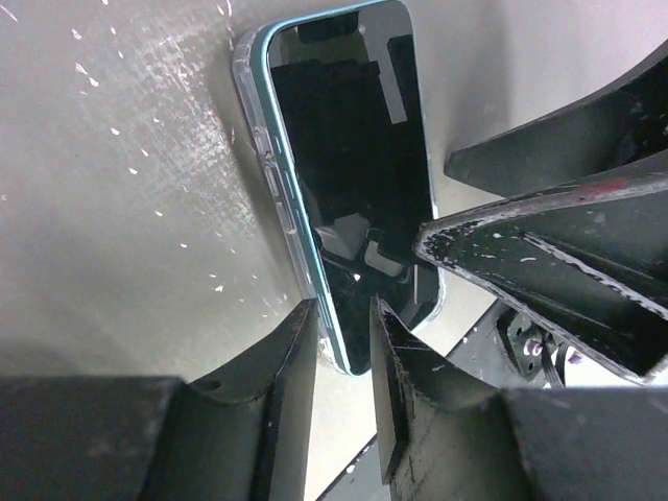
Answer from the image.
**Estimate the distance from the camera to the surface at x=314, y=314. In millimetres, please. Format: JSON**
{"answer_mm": 125}

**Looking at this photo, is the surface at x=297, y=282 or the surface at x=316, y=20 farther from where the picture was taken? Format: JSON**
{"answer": "surface at x=297, y=282"}

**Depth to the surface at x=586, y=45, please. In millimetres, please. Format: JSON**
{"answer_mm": 250}

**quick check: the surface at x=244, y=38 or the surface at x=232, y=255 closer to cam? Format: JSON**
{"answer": "surface at x=244, y=38"}

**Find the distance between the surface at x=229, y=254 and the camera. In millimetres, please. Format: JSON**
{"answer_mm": 154}

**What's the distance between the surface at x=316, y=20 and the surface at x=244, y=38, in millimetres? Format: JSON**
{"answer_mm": 25}

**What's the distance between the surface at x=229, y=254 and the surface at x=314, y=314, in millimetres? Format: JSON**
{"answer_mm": 48}

